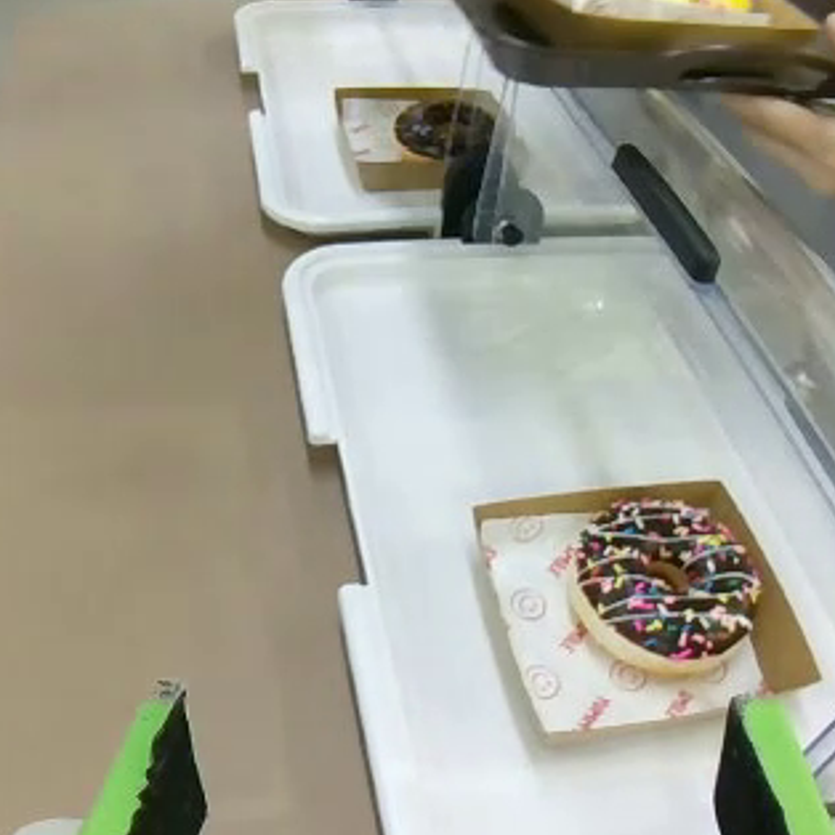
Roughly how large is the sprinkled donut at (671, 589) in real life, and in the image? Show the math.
Physical size ≈ 9.3 cm
Edges: (595, 518), (731, 653)
Apparent size = √((731 − 595)² + (653 − 518)²) = 192 px
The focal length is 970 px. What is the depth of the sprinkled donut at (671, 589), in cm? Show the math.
Distance from the camera = focal length × physical size ÷ apparent size = 970 × 9.3 ÷ 192 = 47.0 cm
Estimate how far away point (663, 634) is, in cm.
42.5
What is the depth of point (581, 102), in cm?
48.5
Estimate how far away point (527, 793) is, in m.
0.399
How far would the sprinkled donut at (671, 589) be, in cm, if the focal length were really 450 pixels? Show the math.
Distance from the camera = focal length × physical size ÷ apparent size = 450 × 9.3 ÷ 192 = 21.8 cm
